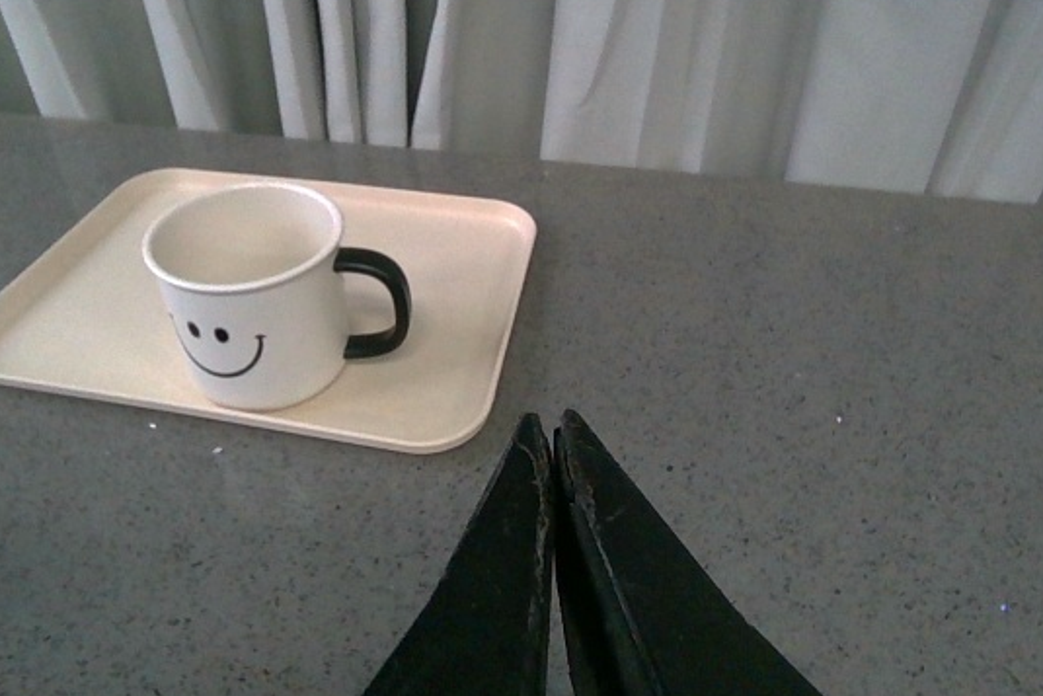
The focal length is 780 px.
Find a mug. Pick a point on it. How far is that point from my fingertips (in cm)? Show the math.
Where the fingertips would meet: at (549, 435), depth: about 10.0 cm
Mug: at (246, 260), depth: about 42.2 cm
Ahead = object depth - fingertip depth = 42.2 - 10.0 = 32.2 cm
Right of the fingertips: about -13.9 cm
Down from the fingertips: about -2.3 cm
Distance = sqrt(ahead^2 + right^2 + down^2) = sqrt(32.2^2 + (-13.9)^2 + (-2.3)^2) = 35.1 cm
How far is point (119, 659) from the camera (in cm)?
29.5
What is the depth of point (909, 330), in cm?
45.3
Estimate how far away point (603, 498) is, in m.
0.080
